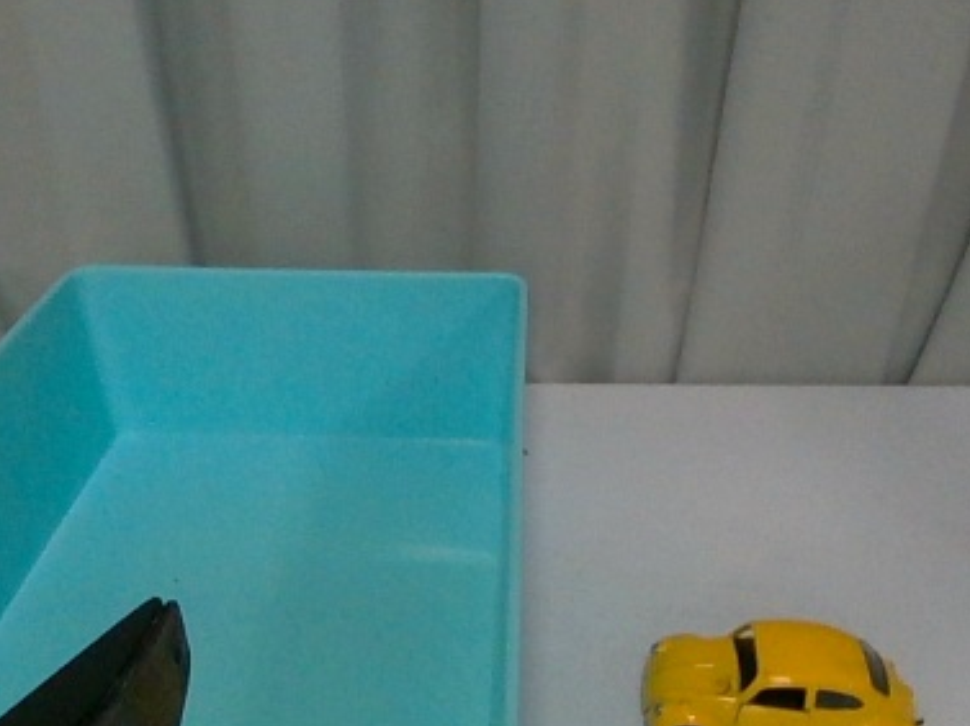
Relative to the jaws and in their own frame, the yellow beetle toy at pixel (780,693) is 100 mm right, 221 mm down and 198 mm forward.
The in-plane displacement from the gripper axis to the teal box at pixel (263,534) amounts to 121 mm left and 247 mm down.
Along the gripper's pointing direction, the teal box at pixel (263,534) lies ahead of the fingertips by 329 mm.
